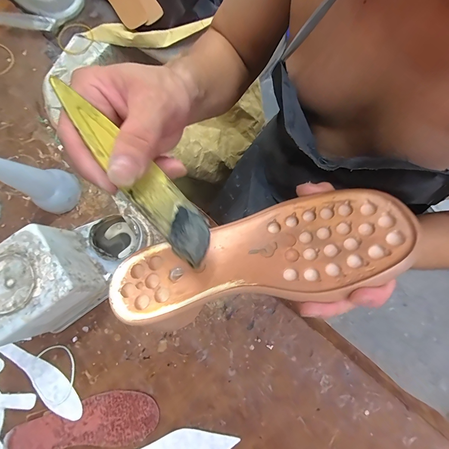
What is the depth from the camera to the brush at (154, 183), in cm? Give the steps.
Edges: (51, 76), (206, 254)
Real size across the view ~ 15.3 cm
Size in pixels = sqrt((206 - 51)**2 + (254 - 76)**2) = 236 px
Focal length ~ 250 px
Depth = focal length * real size / size in pixels = 250 * 15.3 / 236 = 16.2 cm
